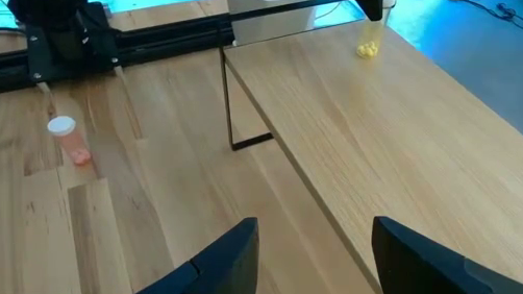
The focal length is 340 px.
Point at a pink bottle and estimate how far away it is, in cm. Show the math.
Position in the image: (60, 126)
Edge pixels: (55, 117), (89, 160)
Size in the image = √((89 − 55)² + (160 − 117)²) = 55 px
Actual size ≈ 6.4 cm
Distance from the camera = focal length × actual size / size in the image = 340 × 6.4 / 55 = 39.6 cm
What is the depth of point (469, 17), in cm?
257.5
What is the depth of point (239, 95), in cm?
52.5
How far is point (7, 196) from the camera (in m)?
0.387
